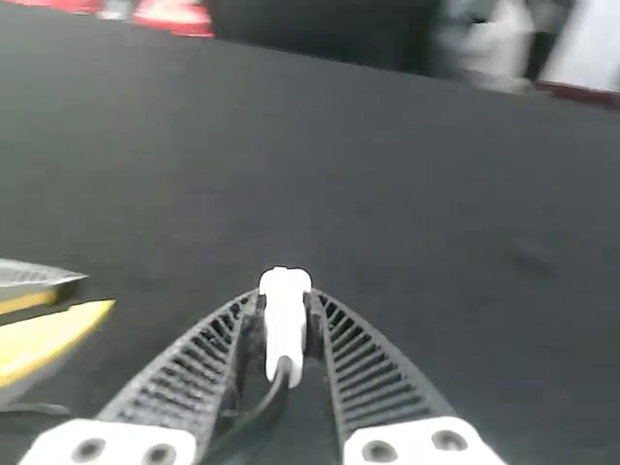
**Question:** Compare the depth of the spot at x=494, y=254 and the white two-prong plug at x=284, y=333. Which is farther? Reply in plain English.
**Answer:** The spot at x=494, y=254, I'd say.

**Question:** Next: depth of the spot at x=159, y=48 minus depth of the spot at x=281, y=308. Reply in plain English.
**Answer:** Just about 36.3 cm.

**Question:** Find the depth of the spot at x=600, y=252. Reply in plain English.
**Answer:** I'd say 28.8 cm.

**Question:** Checking: how far is the spot at x=398, y=210 from my camera right now? Reply in plain English.
**Answer:** Roughly 31.9 cm.

**Question:** I need the actual distance from the spot at x=600, y=252 to the white two-prong plug at x=284, y=333, not the on-screen one. Reply in plain English.
**Answer:** Somewhere around 26.2 cm.

**Question:** How far does the spot at x=600, y=391 lie from the point of view of this shot? Reply in plain English.
**Answer:** Roughly 23.5 cm from the viewpoint.

**Question:** Determine whether the spot at x=593, y=445 is located at a distance greater than 10 cm from the camera. Reply YES or NO.
**Answer:** YES

